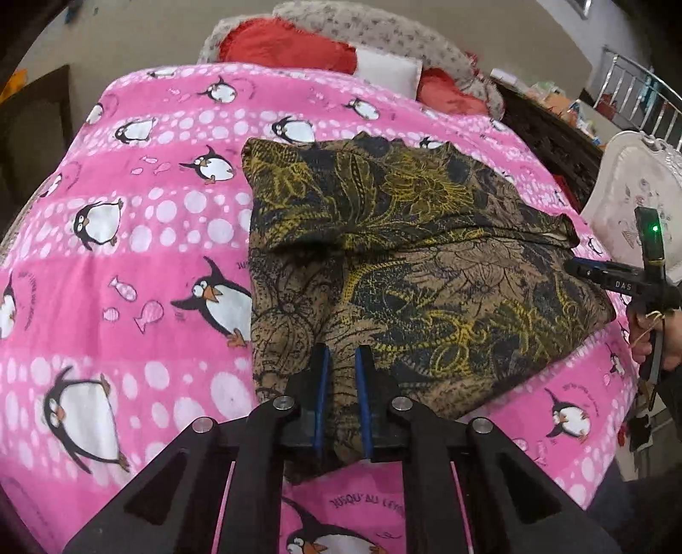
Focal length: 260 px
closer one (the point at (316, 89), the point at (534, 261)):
the point at (534, 261)
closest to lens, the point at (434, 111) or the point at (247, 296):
the point at (247, 296)
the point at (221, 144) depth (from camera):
20.7 centimeters
